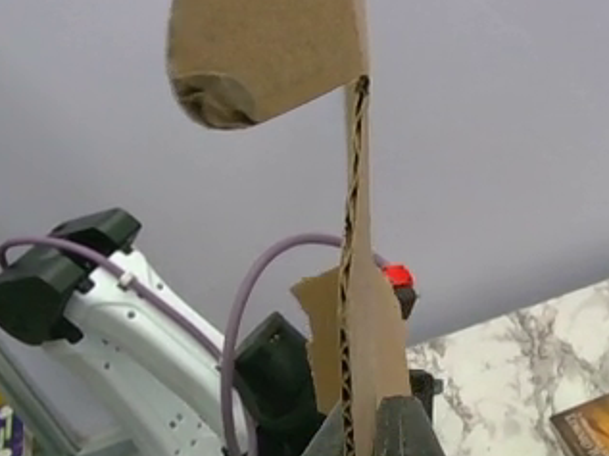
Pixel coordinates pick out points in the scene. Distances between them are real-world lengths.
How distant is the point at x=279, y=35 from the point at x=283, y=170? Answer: 31.9 in.
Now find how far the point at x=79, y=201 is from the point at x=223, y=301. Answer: 8.3 in.
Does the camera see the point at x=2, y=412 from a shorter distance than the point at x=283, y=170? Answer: No.
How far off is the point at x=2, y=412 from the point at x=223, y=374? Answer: 25.8 in.
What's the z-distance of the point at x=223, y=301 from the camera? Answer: 39.1 in.
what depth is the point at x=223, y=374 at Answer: 22.7 in.
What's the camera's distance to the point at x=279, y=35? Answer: 4.4 in.
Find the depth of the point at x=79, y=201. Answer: 35.8 in.
